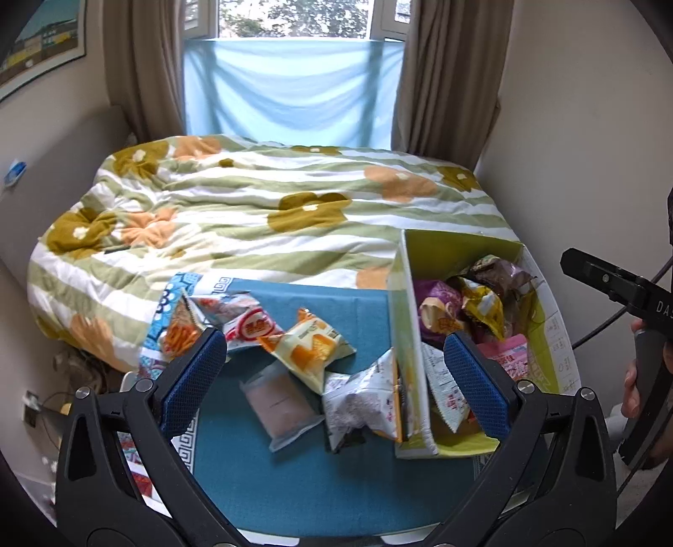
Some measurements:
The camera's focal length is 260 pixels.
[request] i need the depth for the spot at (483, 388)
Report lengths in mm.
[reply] It's roughly 74 mm from the lens.
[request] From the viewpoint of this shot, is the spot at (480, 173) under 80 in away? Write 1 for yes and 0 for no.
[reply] 1
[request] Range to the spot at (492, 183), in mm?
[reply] I'd say 1165 mm.
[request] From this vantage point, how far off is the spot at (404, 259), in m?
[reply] Approximately 0.335 m.
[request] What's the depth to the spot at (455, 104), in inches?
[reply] I'd say 43.5 in.
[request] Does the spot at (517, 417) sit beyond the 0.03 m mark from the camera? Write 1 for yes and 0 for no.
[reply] 1
